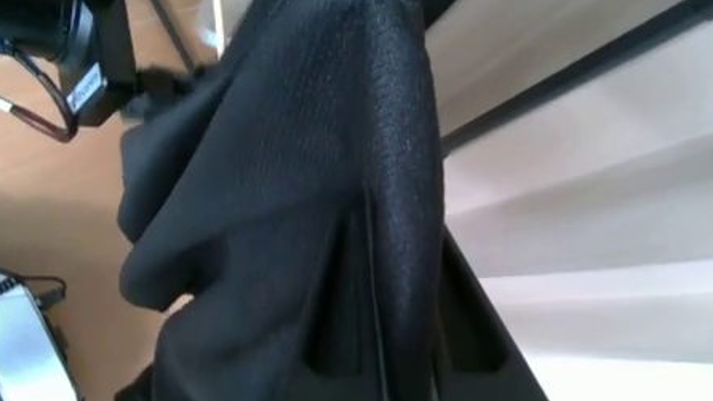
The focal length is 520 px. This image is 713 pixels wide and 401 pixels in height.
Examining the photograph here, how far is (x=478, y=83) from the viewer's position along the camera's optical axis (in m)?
0.827

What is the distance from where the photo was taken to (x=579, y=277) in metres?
0.730

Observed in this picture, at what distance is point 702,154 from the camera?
591 mm

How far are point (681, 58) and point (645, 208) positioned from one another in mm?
192

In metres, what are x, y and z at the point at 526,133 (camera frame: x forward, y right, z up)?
(0.709, 0.230, 0.090)

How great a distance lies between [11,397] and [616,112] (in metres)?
1.009

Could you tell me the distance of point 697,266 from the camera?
0.588m

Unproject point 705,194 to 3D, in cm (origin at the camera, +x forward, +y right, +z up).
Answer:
(58.1, 39.1, 0.7)

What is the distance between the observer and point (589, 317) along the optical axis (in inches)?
30.71

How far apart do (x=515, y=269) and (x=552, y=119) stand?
27.1 centimetres

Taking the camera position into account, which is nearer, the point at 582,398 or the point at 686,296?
the point at 686,296

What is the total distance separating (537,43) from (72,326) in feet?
3.492

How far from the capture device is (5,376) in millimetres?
828

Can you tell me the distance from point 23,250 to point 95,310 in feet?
0.652

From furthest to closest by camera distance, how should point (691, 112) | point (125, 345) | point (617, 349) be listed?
point (125, 345) > point (617, 349) > point (691, 112)

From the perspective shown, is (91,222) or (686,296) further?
(91,222)

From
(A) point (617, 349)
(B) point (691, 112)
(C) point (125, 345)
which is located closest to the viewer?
(B) point (691, 112)

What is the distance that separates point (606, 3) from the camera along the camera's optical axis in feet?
1.930

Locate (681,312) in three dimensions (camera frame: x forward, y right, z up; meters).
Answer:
(0.642, 0.408, -0.141)

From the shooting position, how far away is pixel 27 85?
1.157 meters

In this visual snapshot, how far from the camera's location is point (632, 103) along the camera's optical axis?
607mm

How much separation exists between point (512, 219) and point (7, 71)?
112.8 centimetres

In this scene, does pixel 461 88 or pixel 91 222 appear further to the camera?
pixel 91 222
